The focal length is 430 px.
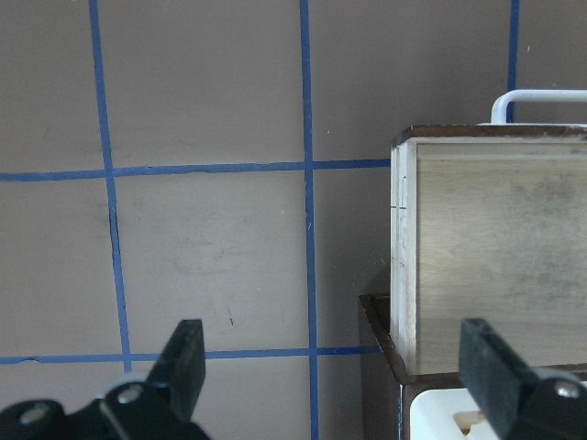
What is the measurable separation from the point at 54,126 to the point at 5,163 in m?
0.076

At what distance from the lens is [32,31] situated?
19.24 inches

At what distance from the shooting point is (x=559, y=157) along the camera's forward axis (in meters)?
0.402

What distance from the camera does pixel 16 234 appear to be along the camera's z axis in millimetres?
522

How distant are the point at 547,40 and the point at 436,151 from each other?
0.251 metres

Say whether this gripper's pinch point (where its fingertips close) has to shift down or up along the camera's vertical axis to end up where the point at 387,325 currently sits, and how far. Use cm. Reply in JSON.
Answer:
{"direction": "down", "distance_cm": 7.0}

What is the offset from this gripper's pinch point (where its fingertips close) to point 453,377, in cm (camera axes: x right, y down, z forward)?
(10.7, 8.4, 17.4)

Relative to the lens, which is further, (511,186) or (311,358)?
(311,358)

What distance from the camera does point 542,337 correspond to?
0.408 metres

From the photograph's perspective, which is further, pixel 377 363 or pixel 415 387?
pixel 377 363

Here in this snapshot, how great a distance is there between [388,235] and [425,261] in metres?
0.122

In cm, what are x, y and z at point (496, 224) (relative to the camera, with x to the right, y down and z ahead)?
(18.5, 0.5, 40.4)

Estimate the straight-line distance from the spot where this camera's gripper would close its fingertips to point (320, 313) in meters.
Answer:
0.388

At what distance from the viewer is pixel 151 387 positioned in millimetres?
106

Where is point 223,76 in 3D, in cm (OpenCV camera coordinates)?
(-9.0, -16.5, 49.7)

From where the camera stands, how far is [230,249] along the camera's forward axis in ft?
1.726

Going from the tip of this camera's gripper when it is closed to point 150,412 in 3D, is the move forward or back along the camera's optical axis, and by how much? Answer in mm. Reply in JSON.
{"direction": "back", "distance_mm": 68}

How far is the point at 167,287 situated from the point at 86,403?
0.632 feet

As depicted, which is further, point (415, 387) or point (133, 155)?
point (133, 155)

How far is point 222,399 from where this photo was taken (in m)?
0.554

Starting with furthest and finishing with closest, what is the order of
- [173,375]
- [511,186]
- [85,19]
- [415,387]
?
[85,19]
[511,186]
[415,387]
[173,375]

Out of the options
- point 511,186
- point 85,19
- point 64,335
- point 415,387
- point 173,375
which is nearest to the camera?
point 173,375

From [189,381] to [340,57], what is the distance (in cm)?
44.4

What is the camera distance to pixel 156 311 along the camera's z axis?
0.537m

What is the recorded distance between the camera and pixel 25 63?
0.494 metres

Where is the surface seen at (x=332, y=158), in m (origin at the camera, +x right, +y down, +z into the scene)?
(0.038, -0.073, 0.511)

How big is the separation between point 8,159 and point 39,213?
2.86 inches
